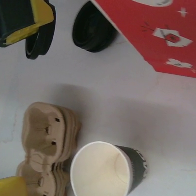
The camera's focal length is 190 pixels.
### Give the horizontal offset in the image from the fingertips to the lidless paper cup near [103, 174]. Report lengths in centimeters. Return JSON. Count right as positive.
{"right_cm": -3.0}

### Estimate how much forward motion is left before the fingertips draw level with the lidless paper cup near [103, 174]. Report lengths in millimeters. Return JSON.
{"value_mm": 174}

